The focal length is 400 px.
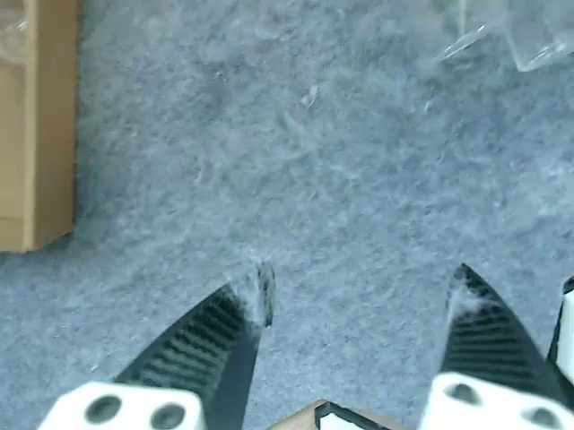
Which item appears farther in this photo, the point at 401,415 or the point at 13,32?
the point at 401,415

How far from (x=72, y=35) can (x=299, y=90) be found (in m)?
0.129

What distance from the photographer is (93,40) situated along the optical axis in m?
0.232

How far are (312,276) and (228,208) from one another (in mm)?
68

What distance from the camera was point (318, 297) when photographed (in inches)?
10.17

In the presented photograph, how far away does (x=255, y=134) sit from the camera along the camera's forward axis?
0.778 feet

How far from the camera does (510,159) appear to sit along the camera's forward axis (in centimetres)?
23.1

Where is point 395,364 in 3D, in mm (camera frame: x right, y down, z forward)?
(71, 98, 265)

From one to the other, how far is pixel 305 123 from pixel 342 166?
33 mm

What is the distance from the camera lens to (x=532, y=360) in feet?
0.271

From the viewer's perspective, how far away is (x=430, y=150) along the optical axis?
23.3 centimetres

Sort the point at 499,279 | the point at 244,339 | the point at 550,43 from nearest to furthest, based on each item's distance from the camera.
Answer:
the point at 244,339, the point at 550,43, the point at 499,279

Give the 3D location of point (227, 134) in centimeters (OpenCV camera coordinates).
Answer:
(-3.5, -4.7, 23.8)

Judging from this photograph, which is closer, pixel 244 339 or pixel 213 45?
pixel 244 339

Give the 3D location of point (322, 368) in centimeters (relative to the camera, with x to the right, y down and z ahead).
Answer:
(2.4, 10.2, 27.0)

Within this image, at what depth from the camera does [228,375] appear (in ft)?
0.310

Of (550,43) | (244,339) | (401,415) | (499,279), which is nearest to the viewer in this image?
(244,339)

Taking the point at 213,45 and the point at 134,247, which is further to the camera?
the point at 134,247

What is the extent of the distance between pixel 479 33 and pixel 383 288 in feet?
0.505

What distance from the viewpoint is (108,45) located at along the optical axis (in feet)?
0.760

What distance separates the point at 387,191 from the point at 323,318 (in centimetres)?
9.1

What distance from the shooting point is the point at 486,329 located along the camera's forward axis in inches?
3.69

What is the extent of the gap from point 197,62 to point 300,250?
0.125 m
